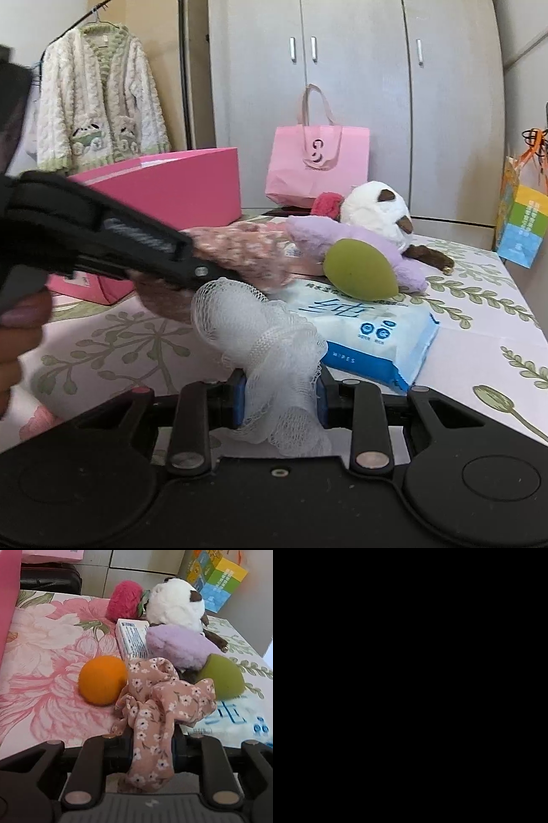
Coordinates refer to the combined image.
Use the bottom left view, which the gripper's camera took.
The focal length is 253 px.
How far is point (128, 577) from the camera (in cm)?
107.9
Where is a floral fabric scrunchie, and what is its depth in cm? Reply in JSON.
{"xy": [161, 701], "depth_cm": 13.0}
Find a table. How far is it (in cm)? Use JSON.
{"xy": [46, 708], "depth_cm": 19.2}
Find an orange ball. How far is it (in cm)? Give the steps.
Position in the image: (102, 680)
Edge pixels: (102, 655), (102, 706)
Apparent size = 706 − 655 = 51 px
True size ≈ 4.3 cm
Depth = focal length × true size / apparent size = 253 × 4.3 / 51 = 21.3 cm
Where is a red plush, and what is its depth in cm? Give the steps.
Position in the image: (125, 599)
Edge pixels: (109, 599), (138, 605)
Apparent size = √((138 − 109)² + (605 − 599)²) = 30 px
True size ≈ 3.9 cm
Depth = focal length × true size / apparent size = 253 × 3.9 / 30 = 32.9 cm
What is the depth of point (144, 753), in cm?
10.7
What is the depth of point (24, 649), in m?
0.240
